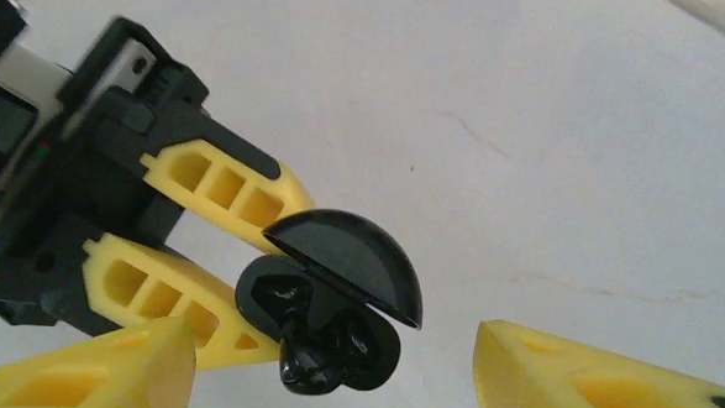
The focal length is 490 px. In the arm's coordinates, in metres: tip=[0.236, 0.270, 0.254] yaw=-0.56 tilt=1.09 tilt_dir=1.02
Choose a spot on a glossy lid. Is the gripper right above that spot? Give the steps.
Glossy lid: pixel (339, 245)
Going straight down, the gripper lands at: (336, 372)
Error right in the picture ≈ 0.002 m
Error up in the picture ≈ 0.027 m
Picture right, in the arm's axes = (cos(yaw), sin(yaw)) = (cos(-0.56), sin(-0.56)) = (0.847, -0.531)
Picture up, in the arm's axes = (-sin(yaw), cos(yaw)) = (0.531, 0.847)
Move = error right × picture right + error up × picture up = 0.002 × (0.847, -0.531) + 0.027 × (0.531, 0.847) = (0.016, 0.022) m
Goal = tip + move = (0.236, 0.270) + (0.016, 0.022) = (0.252, 0.292) m
Length of the move = √(0.016² + 0.022²) = 0.027 m
Lined up (within 0.02 m)? 0.027 ≥ 0.02, so no
